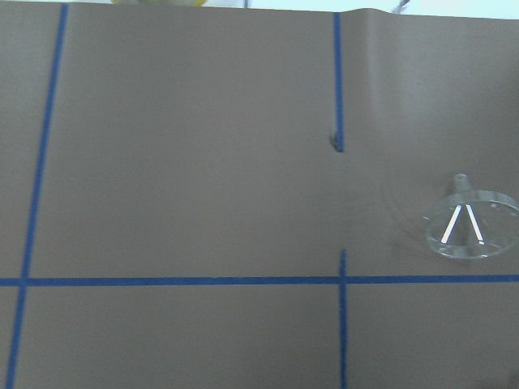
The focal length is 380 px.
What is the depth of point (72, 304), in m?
0.47
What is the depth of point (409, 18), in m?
0.57
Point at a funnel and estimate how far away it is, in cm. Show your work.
Location: (473, 224)
Endpoints: (436, 206), (513, 244)
Size in the image = sqrt((513 - 436)**2 + (244 - 206)**2) = 86 px
Real size ~ 11.9 cm
Distance = focal length * real size / size in the image = 380 * 11.9 / 86 = 52.6 cm
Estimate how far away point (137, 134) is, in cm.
51.2
